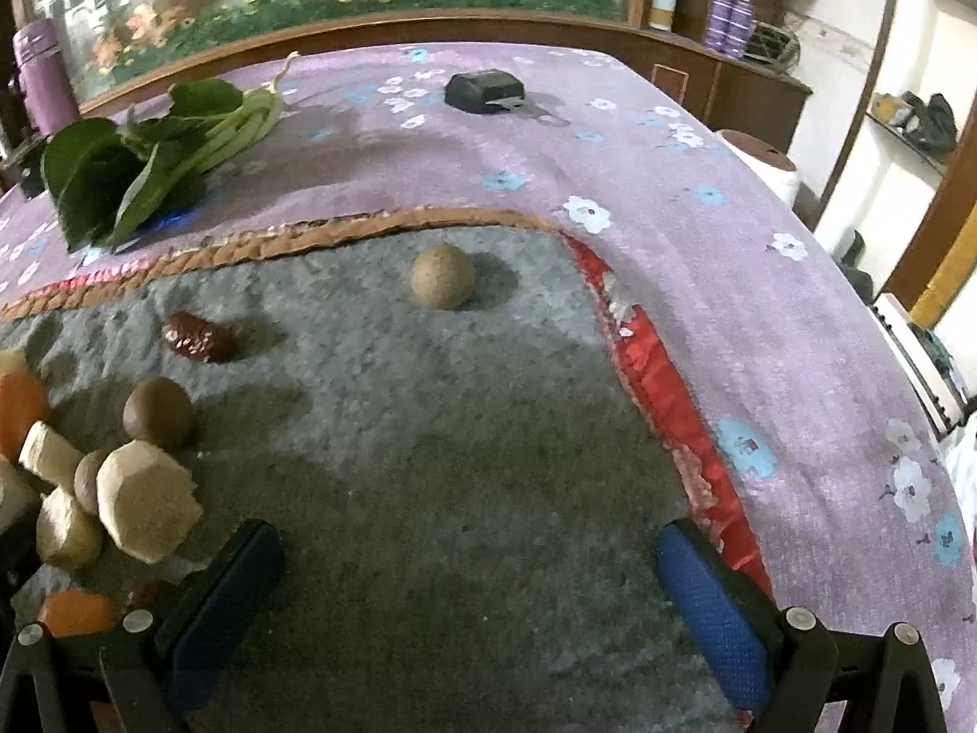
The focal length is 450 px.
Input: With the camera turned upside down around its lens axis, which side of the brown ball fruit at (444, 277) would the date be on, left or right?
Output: Right
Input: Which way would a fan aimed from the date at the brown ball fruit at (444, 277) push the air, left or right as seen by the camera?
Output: Right
